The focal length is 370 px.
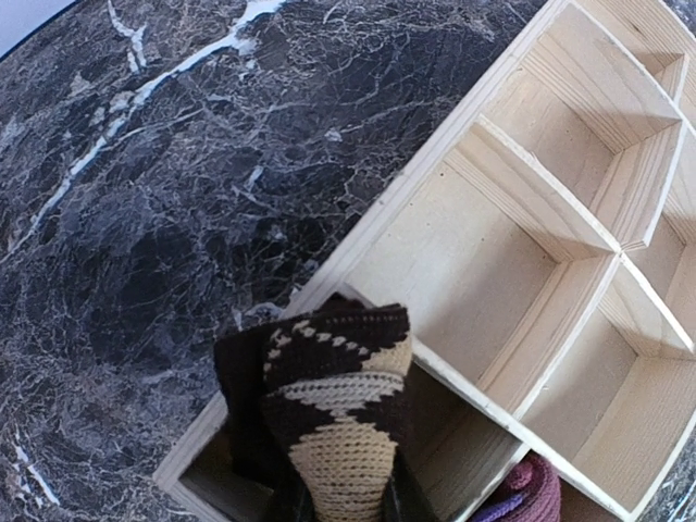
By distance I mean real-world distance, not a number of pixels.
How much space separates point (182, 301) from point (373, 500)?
113 millimetres

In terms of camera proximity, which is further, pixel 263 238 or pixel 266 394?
pixel 263 238

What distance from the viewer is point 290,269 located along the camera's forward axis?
5.79 inches

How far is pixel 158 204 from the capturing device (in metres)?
0.147

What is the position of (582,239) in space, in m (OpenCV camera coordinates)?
(0.094, -0.009, 0.123)

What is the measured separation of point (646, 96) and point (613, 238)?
0.074m

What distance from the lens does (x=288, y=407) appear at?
7.8 cm

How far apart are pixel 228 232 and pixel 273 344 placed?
0.075 m

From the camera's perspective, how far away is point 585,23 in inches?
4.39

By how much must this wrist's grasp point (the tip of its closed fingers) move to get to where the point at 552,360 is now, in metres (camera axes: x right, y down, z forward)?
(0.069, -0.019, 0.018)

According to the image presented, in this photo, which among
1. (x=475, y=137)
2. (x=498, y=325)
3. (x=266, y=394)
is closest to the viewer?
(x=266, y=394)

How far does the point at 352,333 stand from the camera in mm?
84

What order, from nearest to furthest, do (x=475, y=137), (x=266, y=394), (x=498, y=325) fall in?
(x=266, y=394) → (x=475, y=137) → (x=498, y=325)

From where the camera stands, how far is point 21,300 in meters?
0.140

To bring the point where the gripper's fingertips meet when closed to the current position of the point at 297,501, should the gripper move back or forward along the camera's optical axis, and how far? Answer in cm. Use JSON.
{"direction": "back", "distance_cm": 2.9}

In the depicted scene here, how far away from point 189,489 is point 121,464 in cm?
8.2

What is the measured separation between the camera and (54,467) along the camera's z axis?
0.133 meters

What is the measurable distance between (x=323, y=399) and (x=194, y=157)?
120 millimetres

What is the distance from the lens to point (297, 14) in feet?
0.517

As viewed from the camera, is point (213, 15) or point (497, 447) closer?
point (497, 447)

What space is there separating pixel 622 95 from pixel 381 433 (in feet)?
0.569

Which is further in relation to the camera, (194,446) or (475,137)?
(475,137)

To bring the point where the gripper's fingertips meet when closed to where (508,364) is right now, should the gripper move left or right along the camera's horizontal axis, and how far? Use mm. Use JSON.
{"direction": "right", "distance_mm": 64}

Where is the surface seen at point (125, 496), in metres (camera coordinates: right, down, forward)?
(-0.102, 0.112, 0.134)

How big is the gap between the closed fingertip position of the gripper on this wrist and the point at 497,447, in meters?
0.050

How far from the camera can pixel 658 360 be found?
132 millimetres

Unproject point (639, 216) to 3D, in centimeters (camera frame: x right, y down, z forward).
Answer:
(11.3, -1.7, 10.8)
